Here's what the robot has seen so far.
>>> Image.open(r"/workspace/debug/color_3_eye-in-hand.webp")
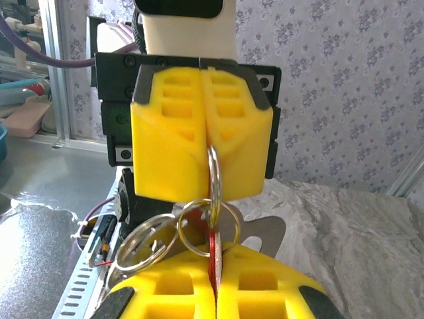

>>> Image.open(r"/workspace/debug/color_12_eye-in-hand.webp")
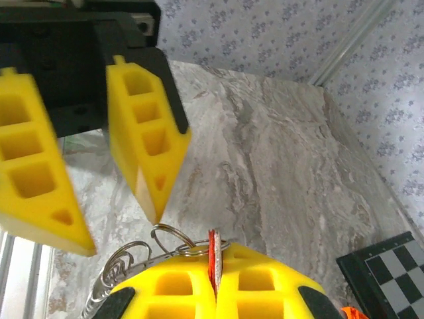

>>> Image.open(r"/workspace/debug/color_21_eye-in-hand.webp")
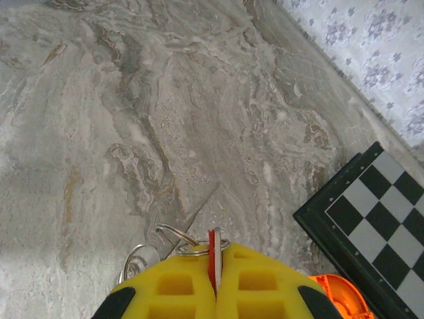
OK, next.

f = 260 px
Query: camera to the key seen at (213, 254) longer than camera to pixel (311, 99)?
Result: no
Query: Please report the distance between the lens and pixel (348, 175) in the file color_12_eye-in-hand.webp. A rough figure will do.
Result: 611 mm
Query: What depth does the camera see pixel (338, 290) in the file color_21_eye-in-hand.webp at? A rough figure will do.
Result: 317 mm
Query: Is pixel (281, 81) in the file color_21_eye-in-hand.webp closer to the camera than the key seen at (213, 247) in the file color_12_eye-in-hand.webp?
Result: no
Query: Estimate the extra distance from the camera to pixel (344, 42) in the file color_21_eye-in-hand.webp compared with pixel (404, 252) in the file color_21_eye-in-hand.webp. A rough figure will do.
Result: 174 mm
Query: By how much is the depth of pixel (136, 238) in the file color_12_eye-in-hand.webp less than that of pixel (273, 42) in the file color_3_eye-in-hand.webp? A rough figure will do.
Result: 235 mm
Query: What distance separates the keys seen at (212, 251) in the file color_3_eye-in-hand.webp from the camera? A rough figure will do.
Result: 74 mm
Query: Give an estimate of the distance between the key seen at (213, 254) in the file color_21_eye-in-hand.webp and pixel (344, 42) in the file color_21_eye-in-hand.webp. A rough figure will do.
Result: 560 mm
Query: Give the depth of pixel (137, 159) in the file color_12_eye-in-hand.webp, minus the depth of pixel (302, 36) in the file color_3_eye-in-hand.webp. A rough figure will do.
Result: -494 mm
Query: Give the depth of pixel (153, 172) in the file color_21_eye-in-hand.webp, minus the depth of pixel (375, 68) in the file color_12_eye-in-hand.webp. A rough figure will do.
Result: -367 mm
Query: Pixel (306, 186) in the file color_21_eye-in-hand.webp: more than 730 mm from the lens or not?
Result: no
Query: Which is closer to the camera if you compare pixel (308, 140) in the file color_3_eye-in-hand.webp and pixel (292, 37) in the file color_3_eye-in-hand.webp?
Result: pixel (292, 37) in the file color_3_eye-in-hand.webp
